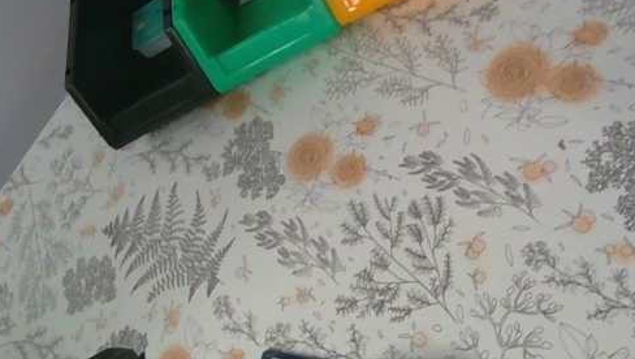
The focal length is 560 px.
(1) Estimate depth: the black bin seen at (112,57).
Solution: about 56.4 centimetres
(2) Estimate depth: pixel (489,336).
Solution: about 32.5 centimetres
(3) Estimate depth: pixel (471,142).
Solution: about 37.8 centimetres
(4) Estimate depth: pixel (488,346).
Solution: about 32.3 centimetres
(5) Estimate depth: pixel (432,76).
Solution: about 41.6 centimetres
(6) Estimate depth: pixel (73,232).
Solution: about 57.1 centimetres
